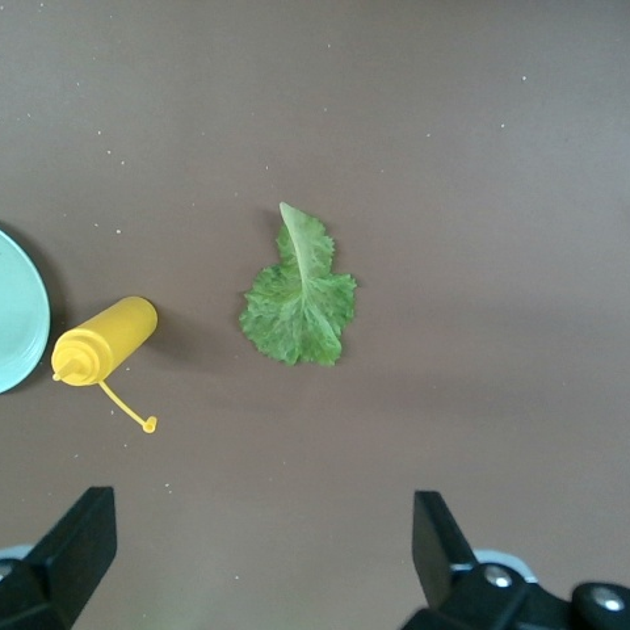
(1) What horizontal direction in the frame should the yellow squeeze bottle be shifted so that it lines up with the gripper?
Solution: right
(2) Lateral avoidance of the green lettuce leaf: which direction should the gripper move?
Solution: left
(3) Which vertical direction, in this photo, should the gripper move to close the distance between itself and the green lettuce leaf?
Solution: up
